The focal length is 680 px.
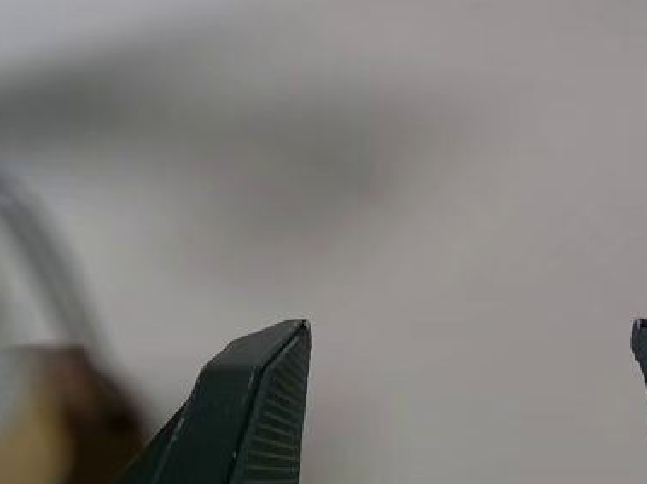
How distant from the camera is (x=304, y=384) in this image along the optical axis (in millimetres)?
95

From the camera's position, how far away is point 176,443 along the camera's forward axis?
0.069 meters

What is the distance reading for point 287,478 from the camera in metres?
0.082

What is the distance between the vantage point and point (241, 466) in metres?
0.067

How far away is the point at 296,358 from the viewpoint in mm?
90

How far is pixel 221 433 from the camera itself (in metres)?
0.069
